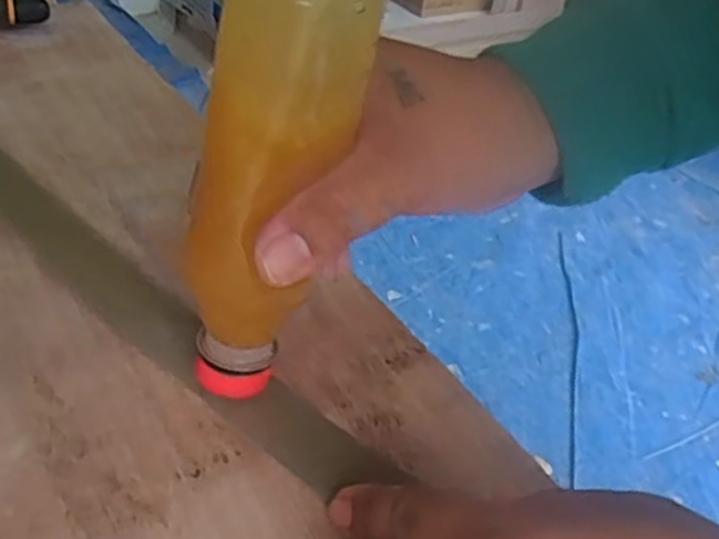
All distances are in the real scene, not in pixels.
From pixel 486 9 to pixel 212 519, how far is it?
2.148m

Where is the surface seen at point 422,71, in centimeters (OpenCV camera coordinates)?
(2.2, -6.9, 26.3)

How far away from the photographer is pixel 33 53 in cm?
52.6

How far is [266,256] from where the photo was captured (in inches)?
9.41

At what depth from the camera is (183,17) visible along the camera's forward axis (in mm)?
2029

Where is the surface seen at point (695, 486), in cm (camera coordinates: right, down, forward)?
(45.3, 29.2, 107.8)

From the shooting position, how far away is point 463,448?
29.8 cm

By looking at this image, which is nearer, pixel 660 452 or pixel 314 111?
pixel 314 111

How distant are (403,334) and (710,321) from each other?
117.6 cm

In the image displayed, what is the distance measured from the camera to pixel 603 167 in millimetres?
298

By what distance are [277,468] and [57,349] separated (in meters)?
0.108

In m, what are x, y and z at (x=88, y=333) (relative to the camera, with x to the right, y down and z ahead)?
(-0.116, 0.027, 0.323)

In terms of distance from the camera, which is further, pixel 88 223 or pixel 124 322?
pixel 88 223

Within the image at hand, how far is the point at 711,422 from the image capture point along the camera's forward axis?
1.187m

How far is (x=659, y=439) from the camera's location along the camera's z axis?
1150 mm

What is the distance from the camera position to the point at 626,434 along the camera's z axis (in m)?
1.151

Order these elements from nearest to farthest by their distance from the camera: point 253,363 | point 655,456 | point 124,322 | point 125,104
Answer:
point 253,363
point 124,322
point 125,104
point 655,456

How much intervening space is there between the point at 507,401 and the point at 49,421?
0.973 m

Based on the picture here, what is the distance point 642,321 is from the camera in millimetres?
1311

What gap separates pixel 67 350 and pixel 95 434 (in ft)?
0.153

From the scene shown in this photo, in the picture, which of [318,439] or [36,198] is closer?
[318,439]

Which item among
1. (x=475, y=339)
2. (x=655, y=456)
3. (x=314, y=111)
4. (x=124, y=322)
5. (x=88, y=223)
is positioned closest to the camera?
(x=314, y=111)

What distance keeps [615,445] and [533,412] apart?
0.394ft
